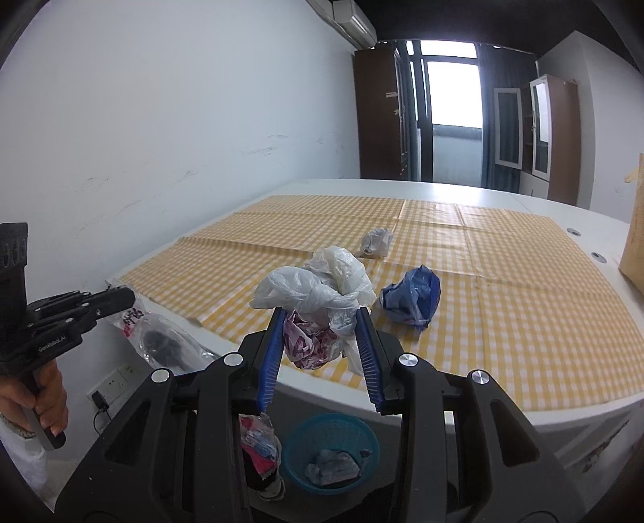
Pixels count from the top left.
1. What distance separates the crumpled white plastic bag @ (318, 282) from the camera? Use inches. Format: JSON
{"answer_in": 5.1}
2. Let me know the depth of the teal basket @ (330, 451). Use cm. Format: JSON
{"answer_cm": 67.0}
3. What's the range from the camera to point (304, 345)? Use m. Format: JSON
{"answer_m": 0.125}
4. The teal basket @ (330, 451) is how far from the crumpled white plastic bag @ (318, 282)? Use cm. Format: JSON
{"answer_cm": 86.6}
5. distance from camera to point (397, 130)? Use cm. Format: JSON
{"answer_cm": 215.3}
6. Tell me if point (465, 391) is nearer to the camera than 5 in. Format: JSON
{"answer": true}
